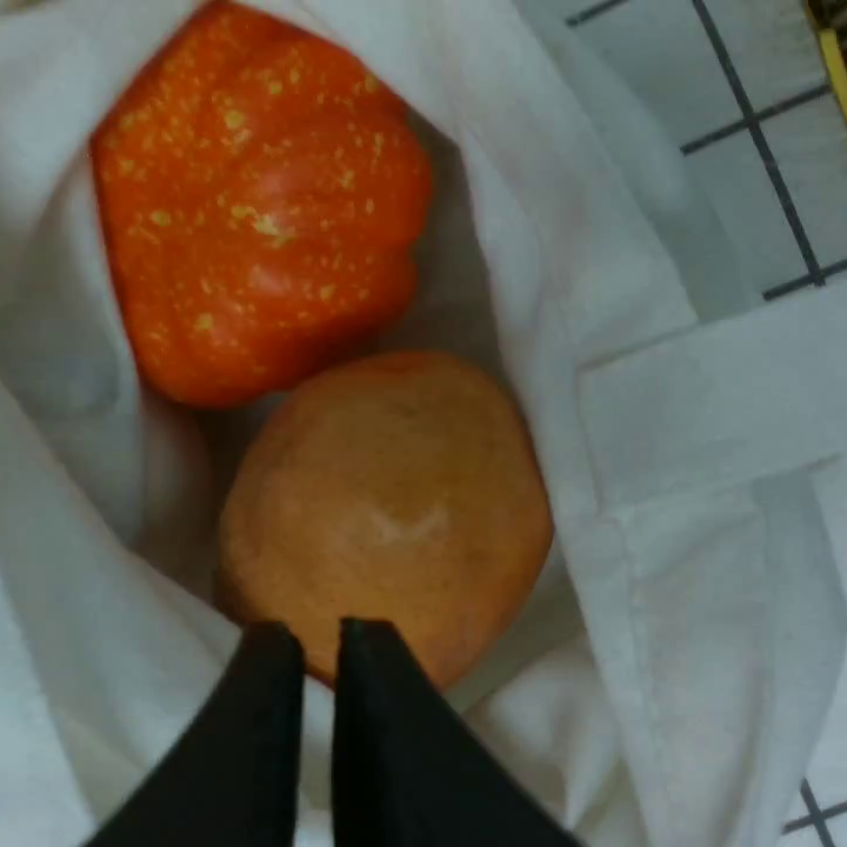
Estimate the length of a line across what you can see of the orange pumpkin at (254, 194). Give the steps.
True size ~ 6.5 cm
Edges: (106, 244), (419, 139)
Size in the image = sqrt((419 - 106)**2 + (244 - 139)**2) = 330 px
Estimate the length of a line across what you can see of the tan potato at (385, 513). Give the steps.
True size ~ 6.0 cm
Edges: (262, 424), (520, 611)
Size in the image = sqrt((520 - 262)**2 + (611 - 424)**2) = 319 px
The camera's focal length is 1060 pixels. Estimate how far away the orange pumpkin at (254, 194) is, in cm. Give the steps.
Depth = focal length * true size / size in the image = 1060 * 6.5 / 330 = 20.9 cm
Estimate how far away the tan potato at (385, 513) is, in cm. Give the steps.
Depth = focal length * true size / size in the image = 1060 * 6.0 / 319 = 19.9 cm
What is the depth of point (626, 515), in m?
0.172
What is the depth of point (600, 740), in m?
0.194
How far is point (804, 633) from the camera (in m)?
0.175
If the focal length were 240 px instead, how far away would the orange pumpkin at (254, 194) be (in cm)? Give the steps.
Depth = focal length * true size / size in the image = 240 * 6.5 / 330 = 4.7 cm
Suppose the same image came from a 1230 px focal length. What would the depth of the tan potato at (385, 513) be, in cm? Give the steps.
Depth = focal length * true size / size in the image = 1230 * 6.0 / 319 = 23.1 cm
